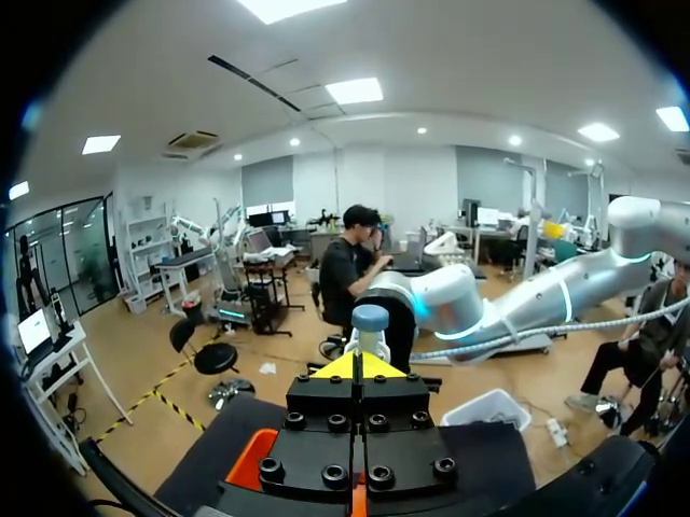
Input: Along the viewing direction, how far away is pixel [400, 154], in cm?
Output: roughly 441.8cm
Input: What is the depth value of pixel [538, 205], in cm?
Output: roughly 131.8cm
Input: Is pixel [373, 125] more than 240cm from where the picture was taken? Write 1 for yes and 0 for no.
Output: 1
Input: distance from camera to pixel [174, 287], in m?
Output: roughly 3.463m
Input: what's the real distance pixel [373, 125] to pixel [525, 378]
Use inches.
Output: roughly 153.6in
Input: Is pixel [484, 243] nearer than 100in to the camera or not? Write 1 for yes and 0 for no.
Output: 0
